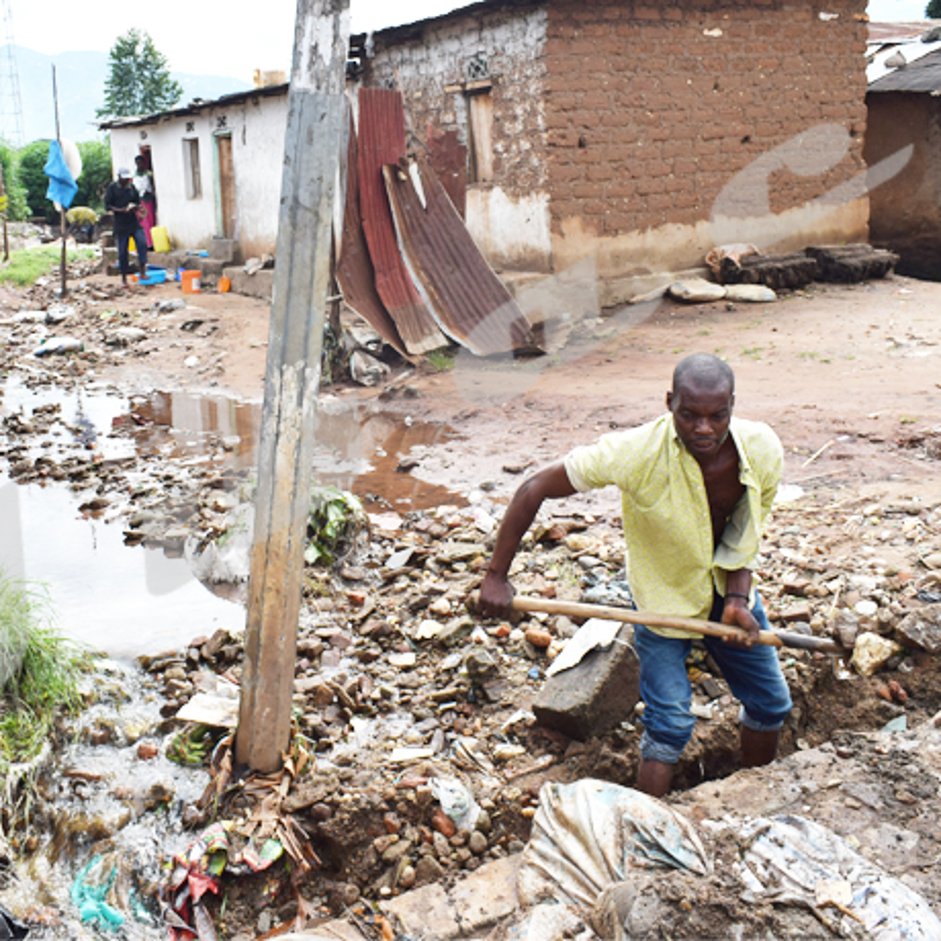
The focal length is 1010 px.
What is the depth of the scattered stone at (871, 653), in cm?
335.9
